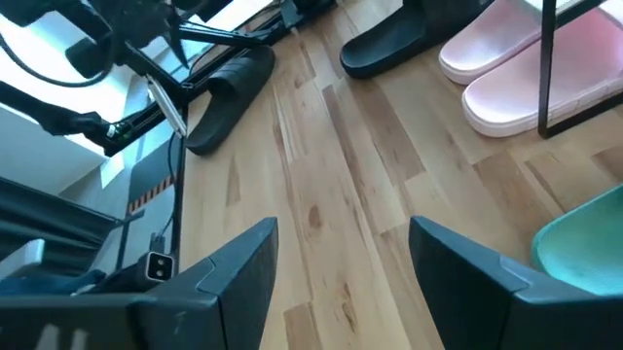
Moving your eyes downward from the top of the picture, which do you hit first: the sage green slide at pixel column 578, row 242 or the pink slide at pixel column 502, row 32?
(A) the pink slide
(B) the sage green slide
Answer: (A) the pink slide
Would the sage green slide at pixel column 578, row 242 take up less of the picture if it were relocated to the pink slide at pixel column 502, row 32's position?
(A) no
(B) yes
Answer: (B) yes
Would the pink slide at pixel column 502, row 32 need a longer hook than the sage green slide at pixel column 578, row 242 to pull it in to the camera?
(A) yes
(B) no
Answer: (A) yes
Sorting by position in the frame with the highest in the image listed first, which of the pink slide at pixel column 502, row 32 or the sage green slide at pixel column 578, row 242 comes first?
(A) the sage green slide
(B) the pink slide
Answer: (B) the pink slide
